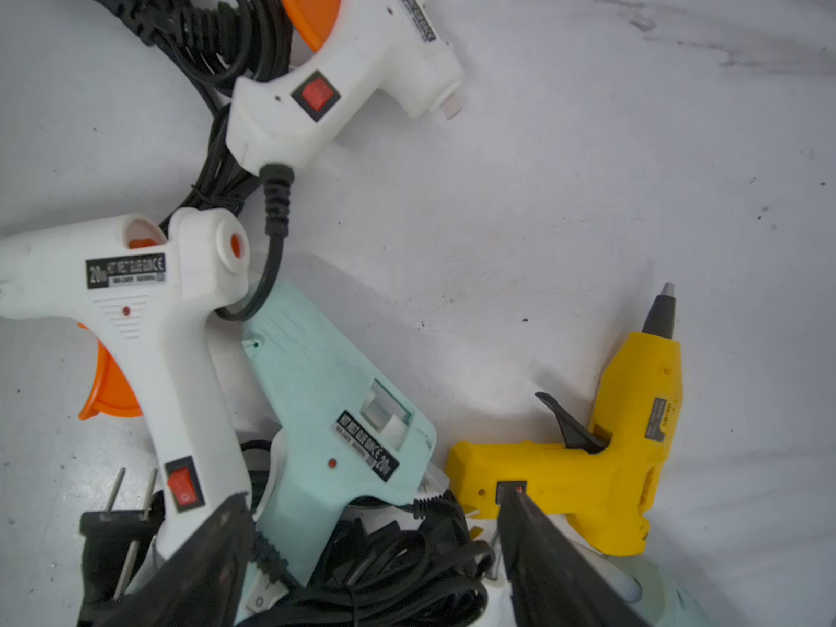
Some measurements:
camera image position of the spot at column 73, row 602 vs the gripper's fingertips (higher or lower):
lower
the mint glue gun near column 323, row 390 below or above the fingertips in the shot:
above
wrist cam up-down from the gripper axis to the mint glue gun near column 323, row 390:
0.4 cm up
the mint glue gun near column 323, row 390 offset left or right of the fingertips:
2.2 cm to the left
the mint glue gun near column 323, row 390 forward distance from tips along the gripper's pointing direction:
4.5 cm
